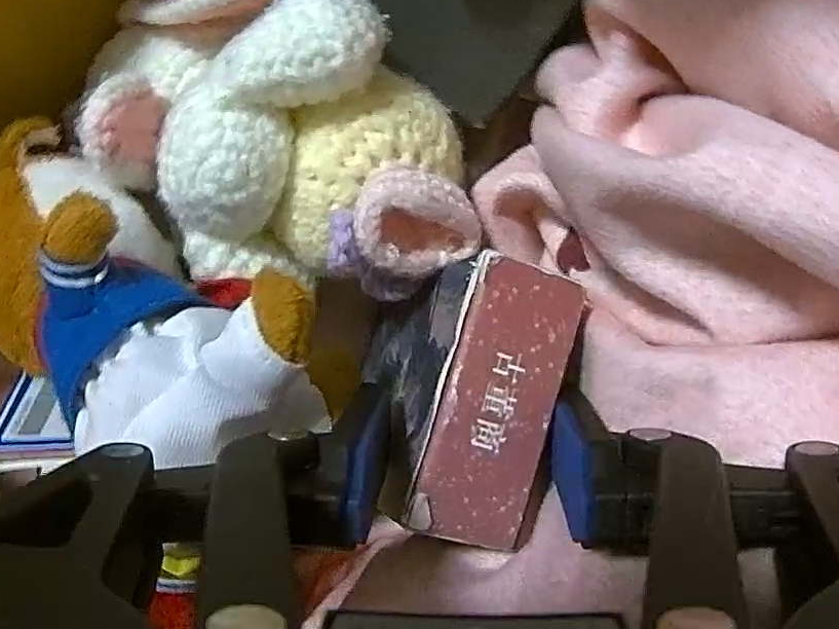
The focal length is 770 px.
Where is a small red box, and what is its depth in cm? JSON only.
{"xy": [478, 362], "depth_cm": 13.7}
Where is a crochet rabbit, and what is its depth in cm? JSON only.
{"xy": [290, 153], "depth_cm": 17.1}
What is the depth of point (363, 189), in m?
0.17
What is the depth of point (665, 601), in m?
0.06
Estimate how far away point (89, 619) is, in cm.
5.6
